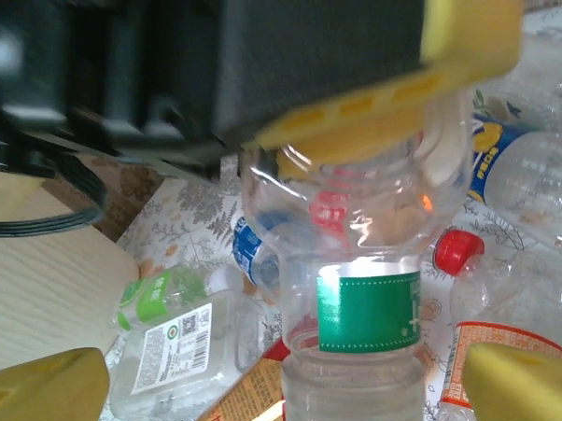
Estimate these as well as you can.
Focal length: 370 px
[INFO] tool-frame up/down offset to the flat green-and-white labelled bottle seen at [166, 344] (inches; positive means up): -6.3
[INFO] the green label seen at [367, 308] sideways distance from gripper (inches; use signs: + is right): 0.8
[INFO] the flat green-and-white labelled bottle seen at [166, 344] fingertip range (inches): 10.1
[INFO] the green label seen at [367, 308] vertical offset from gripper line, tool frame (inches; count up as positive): 0.5
